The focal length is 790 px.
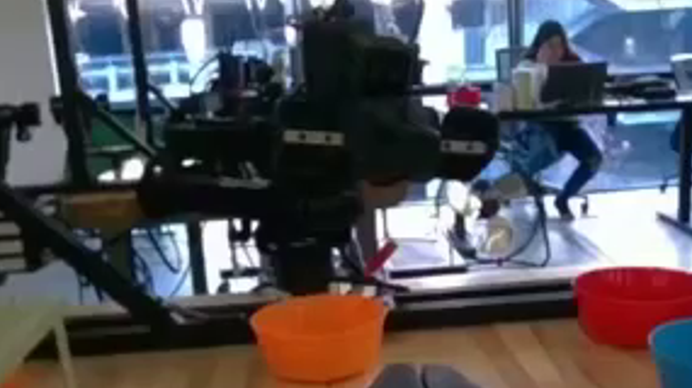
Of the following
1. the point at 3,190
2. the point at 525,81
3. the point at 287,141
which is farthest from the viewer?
the point at 525,81

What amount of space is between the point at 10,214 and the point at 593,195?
478.0 centimetres

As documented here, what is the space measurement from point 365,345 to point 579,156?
4410 mm

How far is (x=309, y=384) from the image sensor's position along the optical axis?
650 mm

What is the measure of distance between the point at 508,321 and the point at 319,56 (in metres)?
0.336

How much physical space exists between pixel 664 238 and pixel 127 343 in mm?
4185

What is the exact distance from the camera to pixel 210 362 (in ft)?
2.361

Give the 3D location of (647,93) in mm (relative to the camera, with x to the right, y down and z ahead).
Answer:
(1770, -585, 4689)

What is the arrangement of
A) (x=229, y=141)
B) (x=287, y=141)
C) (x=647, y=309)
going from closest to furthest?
(x=287, y=141) → (x=647, y=309) → (x=229, y=141)

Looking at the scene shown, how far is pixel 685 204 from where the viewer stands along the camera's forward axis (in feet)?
15.831

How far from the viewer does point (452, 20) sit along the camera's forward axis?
4.988 metres

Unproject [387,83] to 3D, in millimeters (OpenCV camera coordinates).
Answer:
(31, -82, 606)

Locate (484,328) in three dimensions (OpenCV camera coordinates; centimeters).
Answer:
(13.5, 13.2, 76.1)

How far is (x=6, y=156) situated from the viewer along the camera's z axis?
1.988 metres

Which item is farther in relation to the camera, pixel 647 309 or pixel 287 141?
pixel 647 309

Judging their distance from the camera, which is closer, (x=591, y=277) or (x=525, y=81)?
(x=591, y=277)

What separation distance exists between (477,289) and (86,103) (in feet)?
4.758

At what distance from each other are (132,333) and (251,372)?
0.144 meters

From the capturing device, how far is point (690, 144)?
15.764 ft

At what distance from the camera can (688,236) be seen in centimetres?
447.9

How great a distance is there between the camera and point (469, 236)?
436.5 centimetres

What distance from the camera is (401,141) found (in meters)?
0.588
